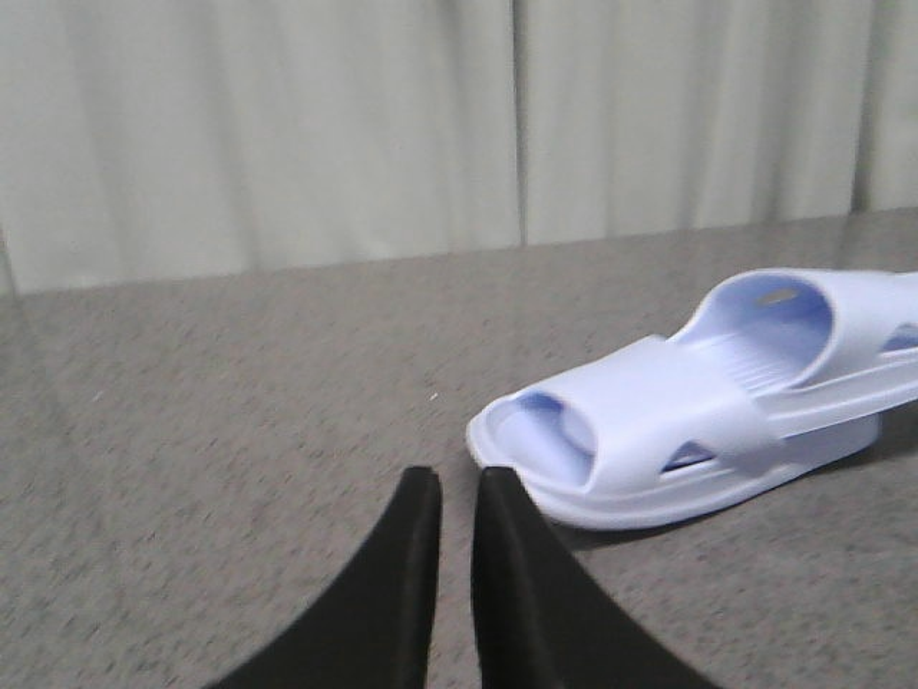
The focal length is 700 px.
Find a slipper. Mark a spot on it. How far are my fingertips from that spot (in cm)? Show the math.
Where the fingertips would meet: at (457, 517), depth ≈ 11.6 cm
Slipper: at (667, 431), depth ≈ 31.1 cm
Ahead = object depth − fingertip depth = 31.1 − 11.6 = 19.5 cm
Right of the fingertips ≈ 9.1 cm
Down from the fingertips ≈ 1.7 cm
Total distance = √(ahead² + right² + down²) = √(19.5² + 9.1² + 1.7²) = 21.6 cm
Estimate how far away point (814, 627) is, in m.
0.280
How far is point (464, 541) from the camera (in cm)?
31.9
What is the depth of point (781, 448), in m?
0.334
